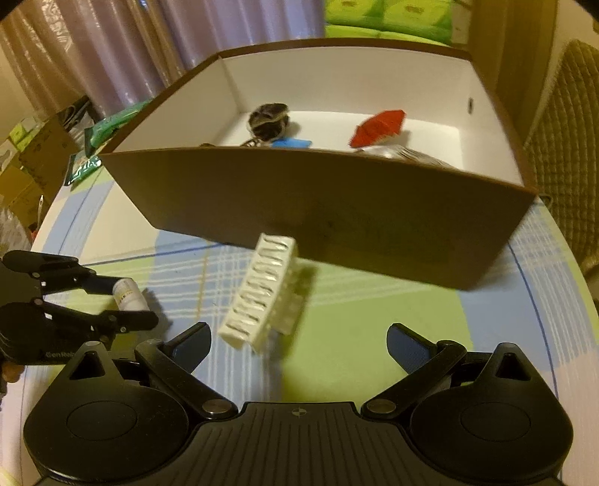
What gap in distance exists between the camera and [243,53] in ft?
0.99

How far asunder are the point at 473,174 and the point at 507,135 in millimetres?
76

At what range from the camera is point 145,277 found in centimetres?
26.2

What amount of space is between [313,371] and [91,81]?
1.70 meters

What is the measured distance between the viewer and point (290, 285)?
220mm

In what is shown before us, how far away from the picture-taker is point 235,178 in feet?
0.56

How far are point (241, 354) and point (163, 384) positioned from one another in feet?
0.48

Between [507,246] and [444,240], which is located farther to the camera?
[507,246]

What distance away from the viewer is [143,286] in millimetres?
256

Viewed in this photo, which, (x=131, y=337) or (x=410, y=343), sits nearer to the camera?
(x=410, y=343)

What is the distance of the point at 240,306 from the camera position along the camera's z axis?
0.589 ft

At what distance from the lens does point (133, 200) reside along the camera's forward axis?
250 mm

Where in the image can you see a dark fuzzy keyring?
(270,120)

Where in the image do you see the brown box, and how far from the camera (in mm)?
[337,209], 167 mm

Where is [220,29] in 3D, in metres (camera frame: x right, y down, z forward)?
(-0.379, -1.092, 0.961)

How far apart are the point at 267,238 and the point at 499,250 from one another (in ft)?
0.53

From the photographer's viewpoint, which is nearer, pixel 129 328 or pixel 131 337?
pixel 129 328

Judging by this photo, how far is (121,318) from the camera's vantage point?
0.574ft

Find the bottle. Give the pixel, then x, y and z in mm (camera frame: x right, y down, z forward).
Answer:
(127, 294), at (-149, 31, 208)

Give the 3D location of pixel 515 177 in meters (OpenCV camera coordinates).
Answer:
(0.128, -0.048, 0.124)

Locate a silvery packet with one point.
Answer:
(408, 153)
